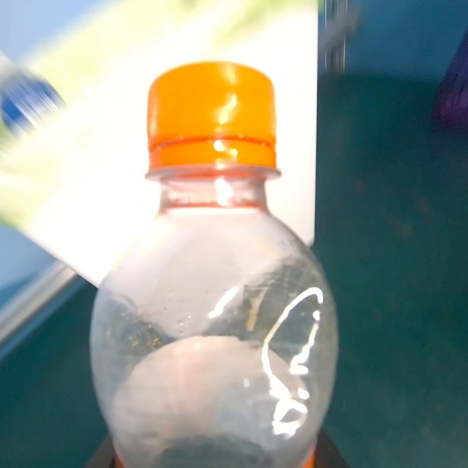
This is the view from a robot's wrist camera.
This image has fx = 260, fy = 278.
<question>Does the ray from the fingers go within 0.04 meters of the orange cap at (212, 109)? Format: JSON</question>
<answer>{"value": false}</answer>
